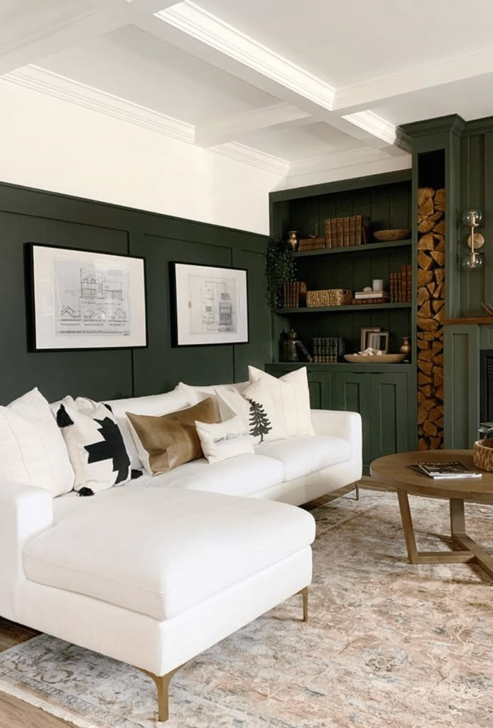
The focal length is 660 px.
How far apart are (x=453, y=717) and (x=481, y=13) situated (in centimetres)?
320

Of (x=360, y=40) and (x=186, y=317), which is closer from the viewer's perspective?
(x=360, y=40)

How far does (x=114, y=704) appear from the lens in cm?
208

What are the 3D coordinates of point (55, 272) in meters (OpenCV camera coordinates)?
(-1.16, -0.55, 4.00)

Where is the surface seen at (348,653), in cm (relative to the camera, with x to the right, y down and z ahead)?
(37, 105, 239)

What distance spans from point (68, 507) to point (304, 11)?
103 inches

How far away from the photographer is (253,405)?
165 inches

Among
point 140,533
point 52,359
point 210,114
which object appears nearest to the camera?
point 140,533

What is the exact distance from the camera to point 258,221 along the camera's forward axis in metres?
5.89

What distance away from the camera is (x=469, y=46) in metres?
3.76

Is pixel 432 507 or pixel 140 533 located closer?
pixel 140 533

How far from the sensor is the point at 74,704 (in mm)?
2084

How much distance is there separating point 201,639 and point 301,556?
592mm

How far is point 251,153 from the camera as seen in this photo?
5.60 metres

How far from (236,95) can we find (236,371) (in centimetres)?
223

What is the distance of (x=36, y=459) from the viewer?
110 inches

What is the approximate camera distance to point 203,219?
5219mm

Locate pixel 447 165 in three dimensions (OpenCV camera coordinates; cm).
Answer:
(148, -146, 483)

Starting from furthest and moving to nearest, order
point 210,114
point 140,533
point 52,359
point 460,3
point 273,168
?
point 273,168, point 210,114, point 52,359, point 460,3, point 140,533

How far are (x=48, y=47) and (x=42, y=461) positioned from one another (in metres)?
2.01

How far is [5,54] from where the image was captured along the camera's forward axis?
3328mm

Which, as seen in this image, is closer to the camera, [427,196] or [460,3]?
[460,3]

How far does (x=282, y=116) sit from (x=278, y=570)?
10.7 feet
